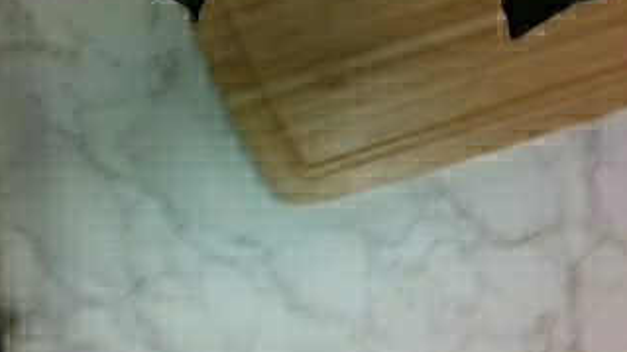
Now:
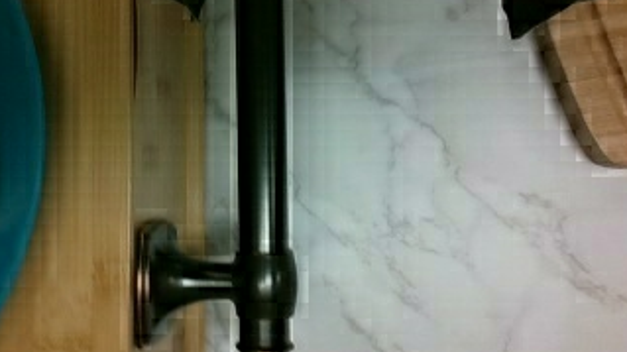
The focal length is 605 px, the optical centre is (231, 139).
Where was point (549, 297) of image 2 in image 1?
[269, 322]
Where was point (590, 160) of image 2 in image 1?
[283, 198]
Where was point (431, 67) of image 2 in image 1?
[146, 140]
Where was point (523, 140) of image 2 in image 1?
[229, 190]
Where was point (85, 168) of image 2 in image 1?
out of view
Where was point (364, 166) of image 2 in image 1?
[103, 235]
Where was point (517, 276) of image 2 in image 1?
[241, 308]
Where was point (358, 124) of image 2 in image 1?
[93, 199]
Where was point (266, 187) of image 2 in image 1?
out of view
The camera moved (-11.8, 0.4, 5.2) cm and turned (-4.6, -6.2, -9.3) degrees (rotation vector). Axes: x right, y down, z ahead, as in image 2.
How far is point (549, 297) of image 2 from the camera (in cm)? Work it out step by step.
Same point in image 1: (269, 322)
Lens distortion: small
Corrected for the turn = (269, 322) rotated by (4.6, 6.2, 9.3) degrees = (308, 281)
Shift in x = 308 - 549 = -241 px
Pixels from centre = 308 - 231 = 77 px
Depth = (focal length × move right - pixels from centre × move ahead) / shift = (605 × (-11.8) - 77 × 5.2) / (-241) = (-7139 - 400.4) / (-241) = -7539.4 / (-241) = 31.3 cm
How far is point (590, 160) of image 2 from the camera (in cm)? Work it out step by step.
Same point in image 1: (283, 198)
Lens distortion: small
Corrected for the turn = (283, 198) rotated by (4.6, 6.2, 9.3) degrees = (343, 163)
Shift in x = 343 - 590 = -247 px
Pixels from centre = 343 - 231 = 112 px
Depth = (focal length × move right - pixels from centre × move ahead) / shift = (605 × (-11.8) - 112 × 5.2) / (-247) = (-7139 - 582.4) / (-247) = -7721.4 / (-247) = 31.3 cm
